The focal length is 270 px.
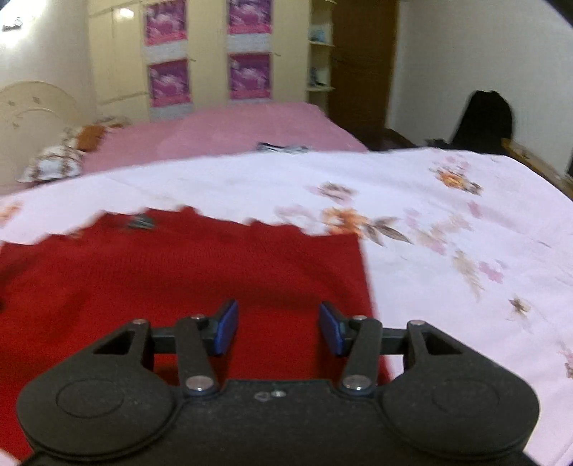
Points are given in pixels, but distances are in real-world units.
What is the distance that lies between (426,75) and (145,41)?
111.59 inches

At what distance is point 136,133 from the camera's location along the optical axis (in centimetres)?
156.2

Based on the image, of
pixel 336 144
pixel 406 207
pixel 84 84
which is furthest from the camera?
pixel 84 84

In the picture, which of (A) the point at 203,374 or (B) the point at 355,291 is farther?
(B) the point at 355,291

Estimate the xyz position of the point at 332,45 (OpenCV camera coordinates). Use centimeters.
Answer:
(54.4, -209.2, 218.8)

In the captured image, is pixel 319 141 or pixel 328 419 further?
pixel 319 141

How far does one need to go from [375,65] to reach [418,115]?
0.785m

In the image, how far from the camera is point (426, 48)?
195.8 centimetres

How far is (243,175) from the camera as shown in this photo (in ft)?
1.202

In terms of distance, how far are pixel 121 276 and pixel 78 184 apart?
326mm

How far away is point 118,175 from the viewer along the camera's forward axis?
0.384 meters

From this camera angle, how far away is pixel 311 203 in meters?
0.314

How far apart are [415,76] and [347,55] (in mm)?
825

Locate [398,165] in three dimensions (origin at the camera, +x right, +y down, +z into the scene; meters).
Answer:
(0.198, -0.132, 0.403)

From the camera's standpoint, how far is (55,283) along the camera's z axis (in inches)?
7.11

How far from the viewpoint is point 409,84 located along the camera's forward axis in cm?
247.4

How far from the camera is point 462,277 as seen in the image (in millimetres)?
220

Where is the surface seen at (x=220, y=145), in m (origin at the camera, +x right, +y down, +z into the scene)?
(-0.264, -0.427, 1.073)

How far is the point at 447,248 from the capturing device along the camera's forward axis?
9.91 inches

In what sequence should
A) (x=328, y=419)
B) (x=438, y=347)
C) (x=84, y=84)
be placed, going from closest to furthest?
1. (x=328, y=419)
2. (x=438, y=347)
3. (x=84, y=84)

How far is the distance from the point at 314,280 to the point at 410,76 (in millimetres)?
3338

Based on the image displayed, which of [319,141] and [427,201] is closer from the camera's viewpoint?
[427,201]

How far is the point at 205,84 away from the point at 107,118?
1042 millimetres
